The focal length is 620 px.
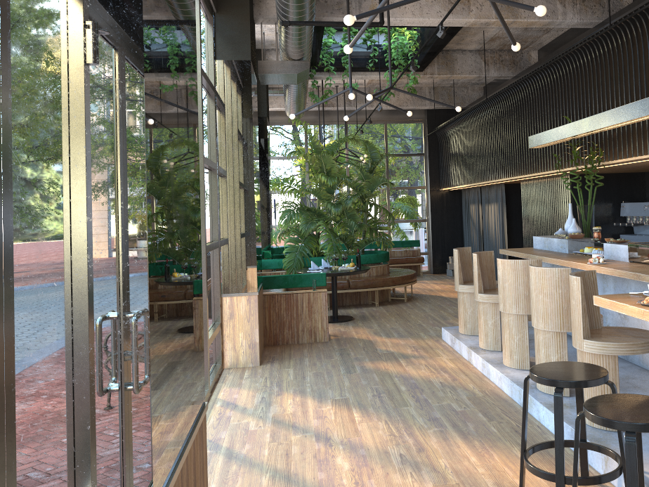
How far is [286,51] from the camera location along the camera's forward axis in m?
7.40

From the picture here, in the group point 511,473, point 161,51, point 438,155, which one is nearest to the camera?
point 161,51

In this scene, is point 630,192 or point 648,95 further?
point 630,192

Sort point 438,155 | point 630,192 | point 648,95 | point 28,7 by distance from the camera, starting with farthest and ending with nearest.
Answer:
point 438,155 > point 630,192 > point 648,95 > point 28,7

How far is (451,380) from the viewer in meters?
5.82

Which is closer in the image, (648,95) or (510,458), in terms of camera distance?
(510,458)

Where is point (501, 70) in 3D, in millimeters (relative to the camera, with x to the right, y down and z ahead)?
(3198, -3137, 10871)

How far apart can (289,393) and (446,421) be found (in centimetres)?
161

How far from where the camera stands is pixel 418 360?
667 cm

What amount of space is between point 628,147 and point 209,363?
15.9ft

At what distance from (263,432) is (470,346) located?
2616 millimetres

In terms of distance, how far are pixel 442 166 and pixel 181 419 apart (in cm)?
1305

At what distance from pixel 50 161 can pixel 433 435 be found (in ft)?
11.3

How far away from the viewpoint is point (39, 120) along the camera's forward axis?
1.83 meters

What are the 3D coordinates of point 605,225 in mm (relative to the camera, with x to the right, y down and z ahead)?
(4194, -255, 8936)

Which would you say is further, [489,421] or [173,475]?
[489,421]

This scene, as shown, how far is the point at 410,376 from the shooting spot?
239 inches

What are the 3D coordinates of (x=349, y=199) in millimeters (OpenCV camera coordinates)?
(436, -773, 10878)

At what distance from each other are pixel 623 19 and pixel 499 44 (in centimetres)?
527

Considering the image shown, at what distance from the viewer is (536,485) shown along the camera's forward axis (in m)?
3.58

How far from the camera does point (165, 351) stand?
6.84 ft

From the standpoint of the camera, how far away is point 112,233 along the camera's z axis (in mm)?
1855

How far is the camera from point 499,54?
1085 cm
